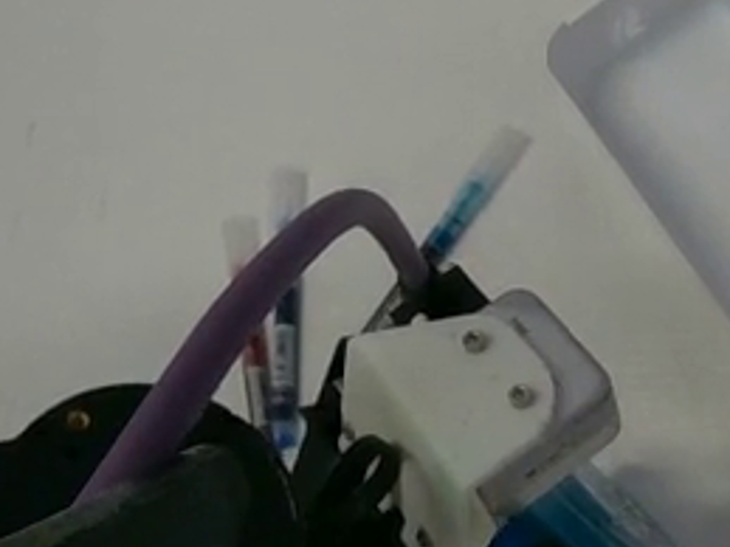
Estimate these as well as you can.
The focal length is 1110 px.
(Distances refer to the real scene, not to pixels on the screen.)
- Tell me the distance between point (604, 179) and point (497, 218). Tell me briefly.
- Straight-line distance, point (604, 179) to point (497, 218): 5.3 centimeters.
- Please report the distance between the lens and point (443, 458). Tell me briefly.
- Along the camera's viewing axis, point (443, 458) is 24.8 centimeters out.
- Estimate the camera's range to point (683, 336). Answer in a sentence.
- In this image, the depth of point (683, 336) is roughly 43.4 centimeters.
